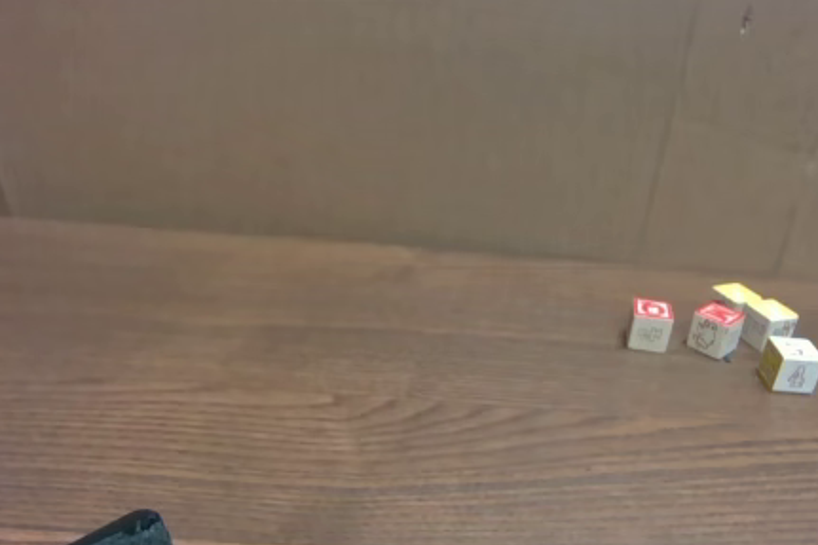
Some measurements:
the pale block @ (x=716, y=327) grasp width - 35 mm
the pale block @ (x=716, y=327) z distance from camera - 470 mm
